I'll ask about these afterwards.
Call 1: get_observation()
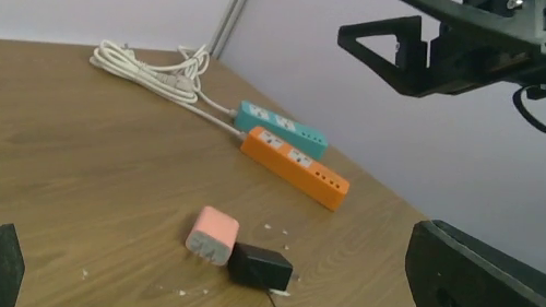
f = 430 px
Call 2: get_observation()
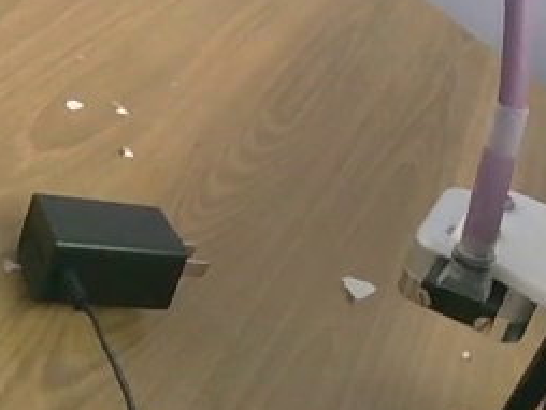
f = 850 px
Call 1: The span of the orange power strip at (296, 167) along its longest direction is 15.6 cm.
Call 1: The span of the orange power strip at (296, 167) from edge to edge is 4.7 cm.
